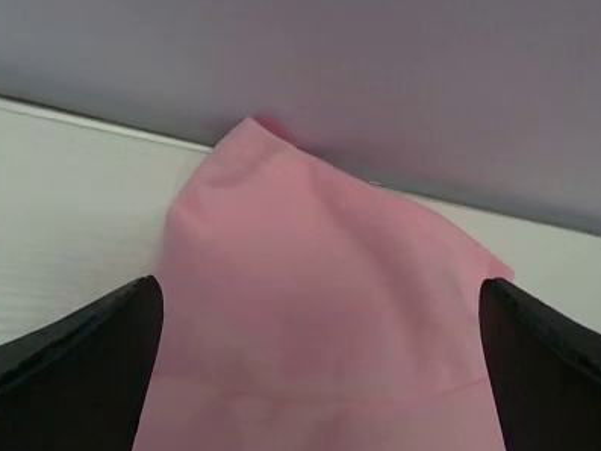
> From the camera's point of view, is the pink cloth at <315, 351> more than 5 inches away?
Yes.
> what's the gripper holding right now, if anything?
nothing clearly held, its fingers are apart
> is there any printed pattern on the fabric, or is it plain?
it looks plain, with just some soft folds and a crease running across the lower part.
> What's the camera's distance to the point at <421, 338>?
Approx. 10.1 inches.
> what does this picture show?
a piece of pink fabric lies on a pale surface in front of a plain grey area, with two dark gripper fingers at the lower corners.
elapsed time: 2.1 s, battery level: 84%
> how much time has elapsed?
2.1 s
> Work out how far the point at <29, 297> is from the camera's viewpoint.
Approx. 8.5 inches.
